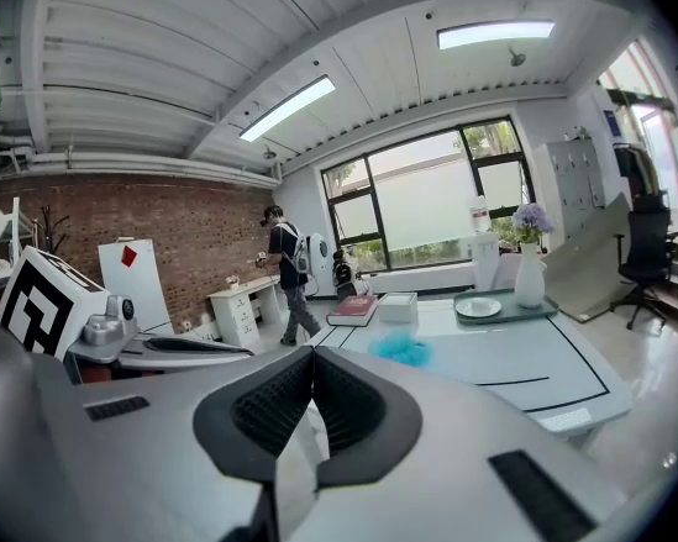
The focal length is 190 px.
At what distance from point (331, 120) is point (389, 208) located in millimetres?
1735

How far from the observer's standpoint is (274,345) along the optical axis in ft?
7.530

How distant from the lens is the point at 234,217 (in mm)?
2837

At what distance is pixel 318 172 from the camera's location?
333.8 centimetres

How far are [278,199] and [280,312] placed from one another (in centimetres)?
239.8

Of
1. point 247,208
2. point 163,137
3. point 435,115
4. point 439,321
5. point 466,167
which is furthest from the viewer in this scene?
point 247,208

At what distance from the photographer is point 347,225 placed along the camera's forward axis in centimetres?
357.1

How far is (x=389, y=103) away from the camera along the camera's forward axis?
2.087 meters

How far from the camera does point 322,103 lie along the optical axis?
1.879 meters

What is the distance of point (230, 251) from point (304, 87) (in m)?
2.532

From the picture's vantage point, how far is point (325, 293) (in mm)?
3778

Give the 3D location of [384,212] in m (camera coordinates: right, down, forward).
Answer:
(0.830, -1.028, 3.232)

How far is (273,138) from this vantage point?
2403mm

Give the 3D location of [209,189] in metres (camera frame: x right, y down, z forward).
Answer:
(-2.067, -1.309, 2.410)

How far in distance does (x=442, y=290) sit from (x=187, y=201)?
413.5cm

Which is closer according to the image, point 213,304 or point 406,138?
point 213,304

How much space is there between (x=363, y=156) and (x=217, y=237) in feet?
9.602

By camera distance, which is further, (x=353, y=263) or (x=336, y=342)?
(x=353, y=263)

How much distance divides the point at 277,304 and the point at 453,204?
10.865 ft

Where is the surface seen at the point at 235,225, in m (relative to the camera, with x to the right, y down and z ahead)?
(-1.779, -0.782, 2.854)

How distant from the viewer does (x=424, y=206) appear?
2945 mm

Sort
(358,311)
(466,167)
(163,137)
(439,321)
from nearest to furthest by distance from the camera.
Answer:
1. (439,321)
2. (358,311)
3. (163,137)
4. (466,167)

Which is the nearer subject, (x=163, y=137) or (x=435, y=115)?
(x=163, y=137)
